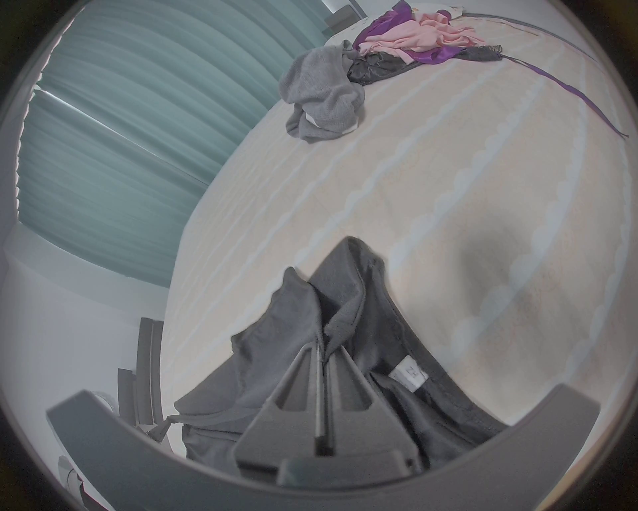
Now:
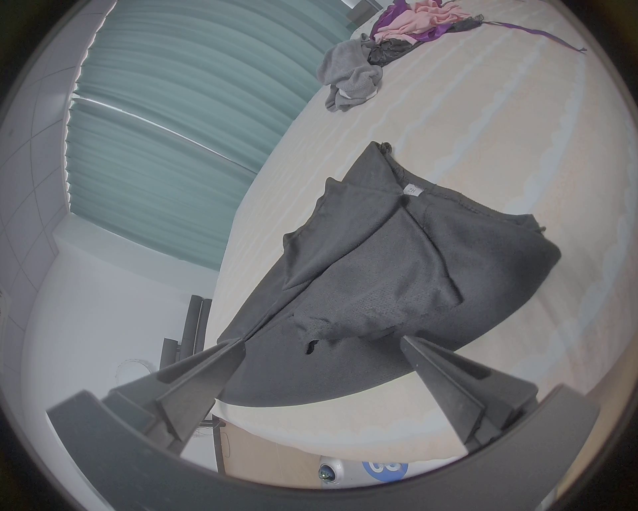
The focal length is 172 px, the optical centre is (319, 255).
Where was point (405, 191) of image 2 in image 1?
[401, 368]
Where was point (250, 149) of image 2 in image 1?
[201, 158]
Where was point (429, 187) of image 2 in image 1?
[437, 373]
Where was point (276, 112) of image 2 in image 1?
[233, 118]
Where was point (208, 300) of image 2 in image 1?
[159, 325]
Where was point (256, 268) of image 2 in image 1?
[205, 339]
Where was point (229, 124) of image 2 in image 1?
[179, 129]
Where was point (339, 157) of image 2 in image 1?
[300, 230]
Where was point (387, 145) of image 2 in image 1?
[380, 260]
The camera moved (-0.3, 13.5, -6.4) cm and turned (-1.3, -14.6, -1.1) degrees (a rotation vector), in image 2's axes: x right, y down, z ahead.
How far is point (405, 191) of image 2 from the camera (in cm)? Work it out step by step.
Same point in image 1: (401, 368)
Lens distortion: too large to triangulate
Depth by eye ≈ 14.5 cm
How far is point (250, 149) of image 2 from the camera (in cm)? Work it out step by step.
Same point in image 1: (201, 158)
Lens distortion: too large to triangulate
Depth by eye ≈ 136.0 cm
